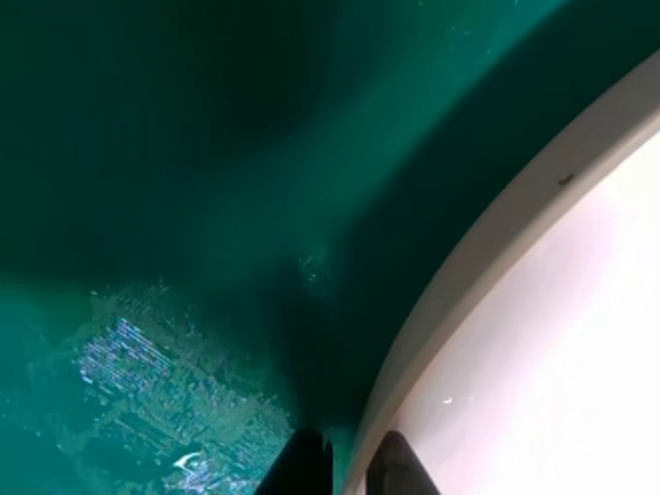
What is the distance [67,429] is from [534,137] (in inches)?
2.99

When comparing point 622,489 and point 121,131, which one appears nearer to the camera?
point 121,131

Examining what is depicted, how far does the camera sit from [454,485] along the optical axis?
0.106m

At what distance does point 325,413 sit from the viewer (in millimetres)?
99

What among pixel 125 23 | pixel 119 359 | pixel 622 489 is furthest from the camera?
pixel 622 489

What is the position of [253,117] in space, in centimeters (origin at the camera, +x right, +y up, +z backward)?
(-0.8, 1.4, -7.2)

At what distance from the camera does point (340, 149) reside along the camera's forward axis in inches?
2.95

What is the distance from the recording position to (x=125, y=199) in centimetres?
7.6

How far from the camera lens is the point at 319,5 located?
0.066 metres

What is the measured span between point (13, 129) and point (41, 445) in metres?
0.050

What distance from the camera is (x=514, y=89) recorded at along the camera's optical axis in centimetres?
7.3

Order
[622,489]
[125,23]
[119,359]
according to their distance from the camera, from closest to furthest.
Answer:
[125,23] < [119,359] < [622,489]

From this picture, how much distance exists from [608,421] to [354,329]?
0.157ft

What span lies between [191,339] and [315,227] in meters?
0.024

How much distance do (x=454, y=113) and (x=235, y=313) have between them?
3.8cm

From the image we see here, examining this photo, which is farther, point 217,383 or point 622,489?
point 622,489

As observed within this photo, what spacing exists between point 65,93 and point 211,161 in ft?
0.055

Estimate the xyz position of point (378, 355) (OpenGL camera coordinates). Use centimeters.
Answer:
(0.7, -1.5, -9.3)

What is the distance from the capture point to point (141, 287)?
0.083m

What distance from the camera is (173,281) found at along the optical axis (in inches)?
3.27

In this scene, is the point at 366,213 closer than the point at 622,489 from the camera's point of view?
Yes

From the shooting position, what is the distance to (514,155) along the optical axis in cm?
7.9

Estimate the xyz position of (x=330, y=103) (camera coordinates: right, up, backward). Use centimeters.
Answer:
(0.0, 1.6, -7.2)
